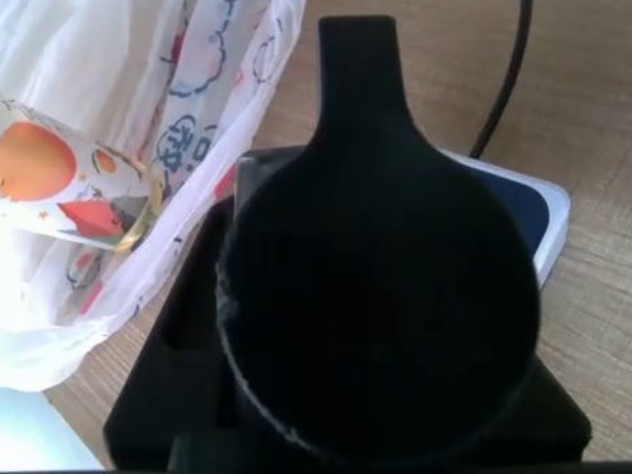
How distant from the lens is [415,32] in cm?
26.5

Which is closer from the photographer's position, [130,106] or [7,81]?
[7,81]

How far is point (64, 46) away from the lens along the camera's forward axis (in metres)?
0.278

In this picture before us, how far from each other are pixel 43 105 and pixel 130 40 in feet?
0.274

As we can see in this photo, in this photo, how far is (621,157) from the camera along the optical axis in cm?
21.2

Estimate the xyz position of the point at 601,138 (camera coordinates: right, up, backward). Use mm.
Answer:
(128, 45, -216)

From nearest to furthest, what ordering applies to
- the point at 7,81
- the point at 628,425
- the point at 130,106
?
1. the point at 628,425
2. the point at 7,81
3. the point at 130,106

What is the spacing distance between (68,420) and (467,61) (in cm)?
33.3

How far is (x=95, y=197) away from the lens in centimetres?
25.5

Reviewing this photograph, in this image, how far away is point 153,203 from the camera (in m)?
0.296

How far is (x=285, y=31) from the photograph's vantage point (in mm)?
252

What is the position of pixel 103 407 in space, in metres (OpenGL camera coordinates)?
(-0.138, -0.111, -0.280)

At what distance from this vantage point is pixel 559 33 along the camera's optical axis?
23.5cm

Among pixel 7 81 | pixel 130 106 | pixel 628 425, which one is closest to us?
pixel 628 425

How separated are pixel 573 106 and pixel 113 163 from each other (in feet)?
0.818

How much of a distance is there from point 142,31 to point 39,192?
0.162 meters

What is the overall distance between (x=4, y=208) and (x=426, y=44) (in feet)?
0.805

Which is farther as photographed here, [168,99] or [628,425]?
[168,99]

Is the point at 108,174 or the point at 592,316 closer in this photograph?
the point at 592,316

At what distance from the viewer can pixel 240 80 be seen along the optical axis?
0.295 metres

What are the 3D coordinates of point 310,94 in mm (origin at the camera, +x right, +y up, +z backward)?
(-4, 89, -281)

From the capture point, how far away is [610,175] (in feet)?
0.693

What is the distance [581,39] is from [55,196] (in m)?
0.281
